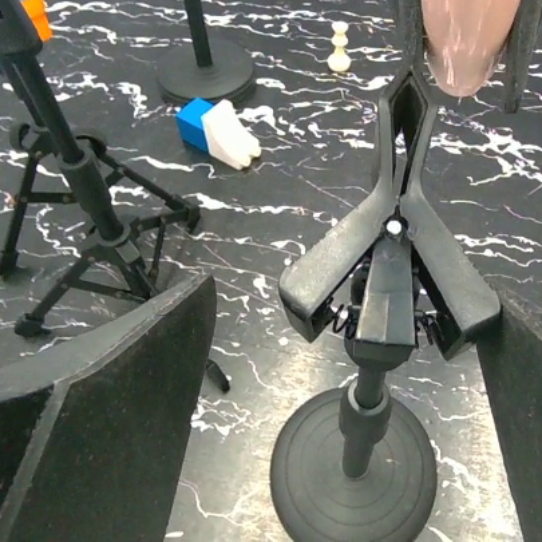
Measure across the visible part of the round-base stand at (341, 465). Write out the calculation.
Actual span ≈ 11.0 cm
Edges: (271, 465), (435, 465)
Span in pixels = 435 − 271 = 164 px
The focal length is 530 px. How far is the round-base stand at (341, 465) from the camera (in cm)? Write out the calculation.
Depth = focal length × actual span ÷ span in pixels = 530 × 11.0 ÷ 164 = 35.5 cm
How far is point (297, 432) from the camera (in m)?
0.358
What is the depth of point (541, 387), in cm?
9.4
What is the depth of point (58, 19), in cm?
64.4
